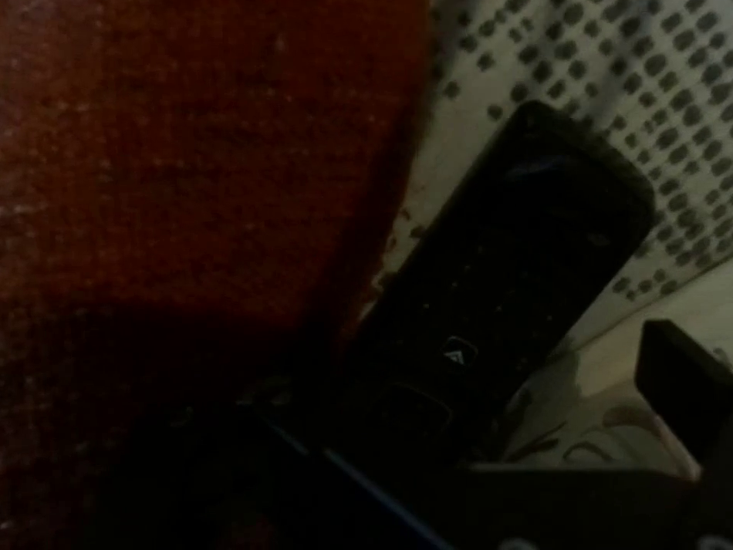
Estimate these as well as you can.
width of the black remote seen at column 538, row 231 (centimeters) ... 5.3
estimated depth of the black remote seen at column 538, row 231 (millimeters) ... 164
